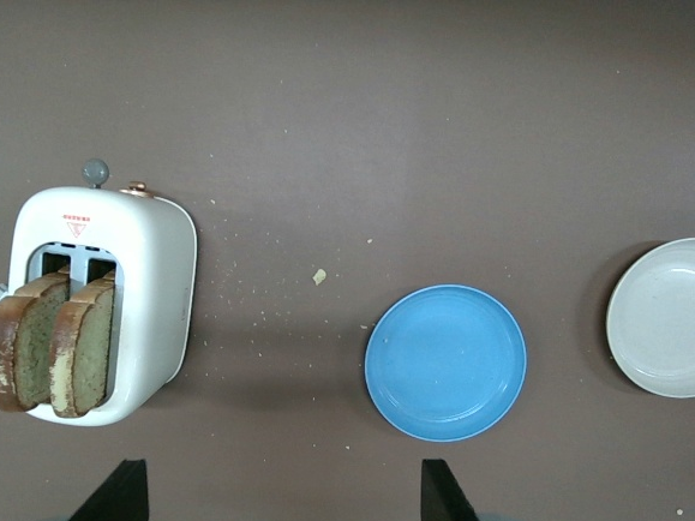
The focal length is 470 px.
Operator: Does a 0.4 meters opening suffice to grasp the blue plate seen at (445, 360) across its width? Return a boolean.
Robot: true
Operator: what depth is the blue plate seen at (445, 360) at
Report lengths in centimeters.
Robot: The camera is separated from the blue plate seen at (445, 360) by 58.7 centimeters.
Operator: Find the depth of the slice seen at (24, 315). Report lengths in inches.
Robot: The slice seen at (24, 315) lies at roughly 14.1 inches from the camera.
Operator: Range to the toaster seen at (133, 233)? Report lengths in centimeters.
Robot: The camera is separated from the toaster seen at (133, 233) by 41.3 centimeters.
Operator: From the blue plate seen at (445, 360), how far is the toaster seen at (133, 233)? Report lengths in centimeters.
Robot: A string stretched from the blue plate seen at (445, 360) to the toaster seen at (133, 233) would measure 39.5 centimeters.
